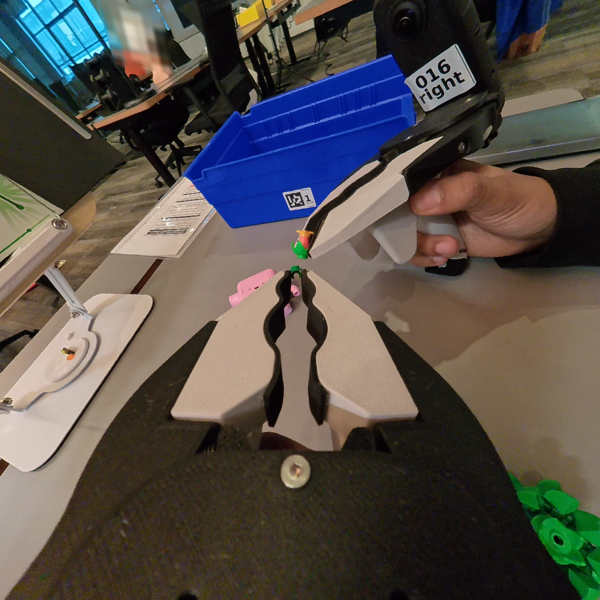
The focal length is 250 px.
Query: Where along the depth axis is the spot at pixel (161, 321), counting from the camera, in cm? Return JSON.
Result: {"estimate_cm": 33.8}
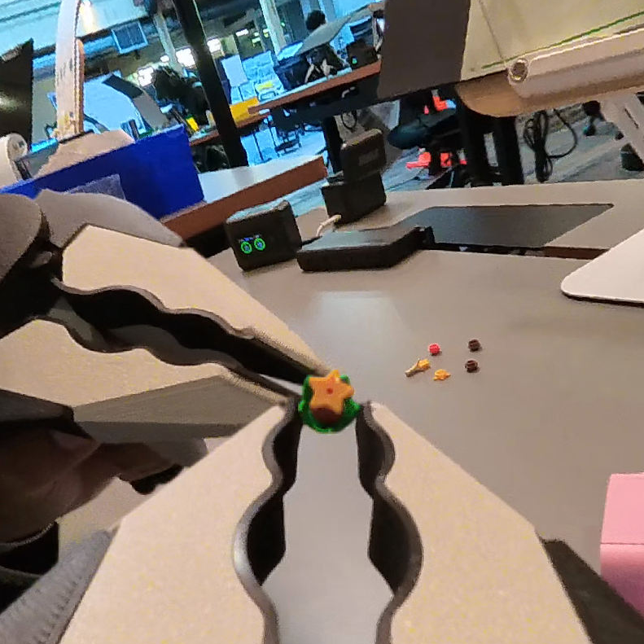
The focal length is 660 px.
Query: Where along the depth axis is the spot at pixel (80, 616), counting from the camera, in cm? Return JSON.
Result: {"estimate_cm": 7.5}
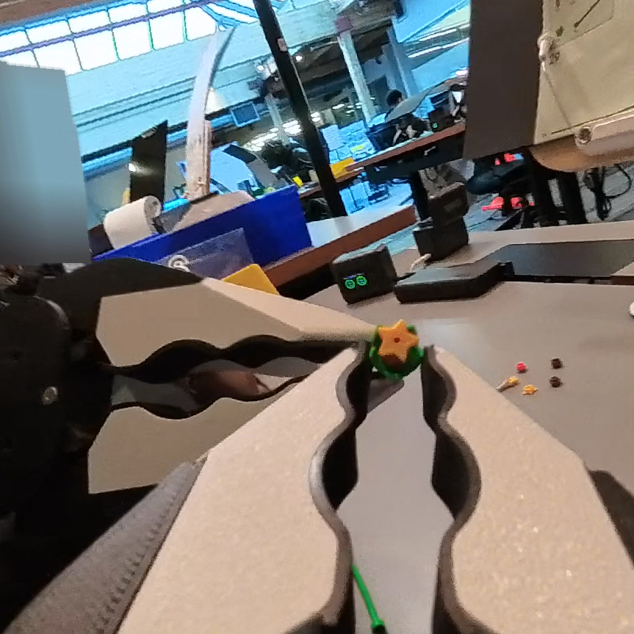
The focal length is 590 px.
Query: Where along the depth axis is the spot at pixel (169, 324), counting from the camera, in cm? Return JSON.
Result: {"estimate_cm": 19.1}
